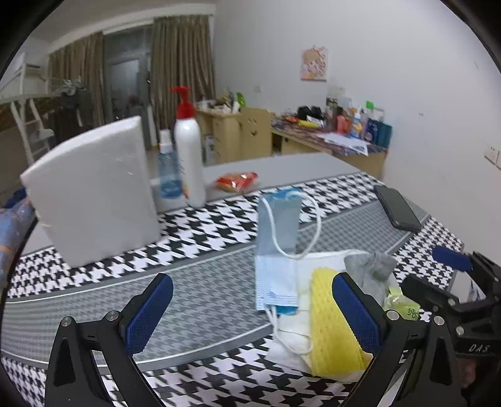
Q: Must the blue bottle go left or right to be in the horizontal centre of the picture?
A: right
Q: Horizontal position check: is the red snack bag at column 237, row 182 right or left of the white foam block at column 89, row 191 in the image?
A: right
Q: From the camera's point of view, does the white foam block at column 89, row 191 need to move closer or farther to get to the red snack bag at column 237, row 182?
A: farther
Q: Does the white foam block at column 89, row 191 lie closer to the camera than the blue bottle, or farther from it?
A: closer
